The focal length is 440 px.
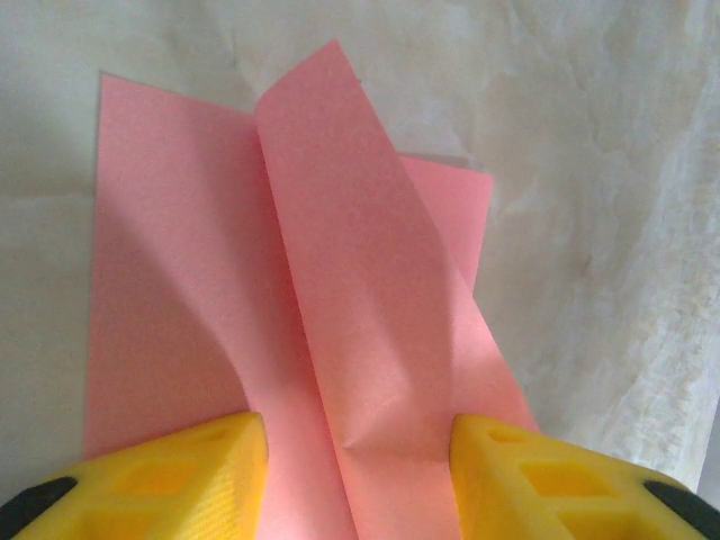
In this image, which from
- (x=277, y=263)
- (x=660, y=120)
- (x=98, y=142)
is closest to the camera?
(x=98, y=142)

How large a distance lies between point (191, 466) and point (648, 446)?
34.4cm

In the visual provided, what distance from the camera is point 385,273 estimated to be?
3.17 inches

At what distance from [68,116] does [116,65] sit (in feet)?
0.035

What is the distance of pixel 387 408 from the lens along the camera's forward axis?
87mm

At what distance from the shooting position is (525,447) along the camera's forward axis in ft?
0.245

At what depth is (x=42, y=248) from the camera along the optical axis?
0.064 m

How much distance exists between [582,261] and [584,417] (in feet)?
0.284

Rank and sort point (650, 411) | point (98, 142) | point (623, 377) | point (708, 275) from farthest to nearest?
point (708, 275) > point (650, 411) > point (623, 377) > point (98, 142)

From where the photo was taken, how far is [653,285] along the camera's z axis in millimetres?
248

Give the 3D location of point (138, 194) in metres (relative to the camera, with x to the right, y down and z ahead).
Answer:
(-0.035, -0.013, 0.071)

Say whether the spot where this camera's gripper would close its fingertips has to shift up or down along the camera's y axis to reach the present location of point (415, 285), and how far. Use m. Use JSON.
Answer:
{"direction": "up", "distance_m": 0.032}

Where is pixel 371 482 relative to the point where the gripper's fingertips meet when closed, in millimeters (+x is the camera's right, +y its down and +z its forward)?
(3, 10, 1)

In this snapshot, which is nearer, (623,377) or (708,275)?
(623,377)

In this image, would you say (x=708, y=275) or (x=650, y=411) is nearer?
(x=650, y=411)

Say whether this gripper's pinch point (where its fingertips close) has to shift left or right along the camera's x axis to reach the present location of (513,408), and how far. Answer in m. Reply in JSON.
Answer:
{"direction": "right", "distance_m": 0.032}

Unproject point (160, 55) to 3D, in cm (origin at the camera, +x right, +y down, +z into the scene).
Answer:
(-3.0, -3.4, 6.9)

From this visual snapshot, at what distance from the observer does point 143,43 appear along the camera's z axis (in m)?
0.067

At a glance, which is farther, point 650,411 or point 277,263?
point 650,411

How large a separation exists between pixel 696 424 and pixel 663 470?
8.7 cm

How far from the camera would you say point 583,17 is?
0.147m

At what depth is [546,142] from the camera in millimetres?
146

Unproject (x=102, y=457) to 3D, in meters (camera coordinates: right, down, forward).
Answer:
(-0.042, 0.031, 0.074)

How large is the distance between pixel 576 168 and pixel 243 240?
0.135 metres

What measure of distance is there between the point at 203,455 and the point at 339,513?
0.183 ft

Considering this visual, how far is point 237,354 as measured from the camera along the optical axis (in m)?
0.088

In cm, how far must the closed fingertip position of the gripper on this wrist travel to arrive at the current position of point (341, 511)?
3.4
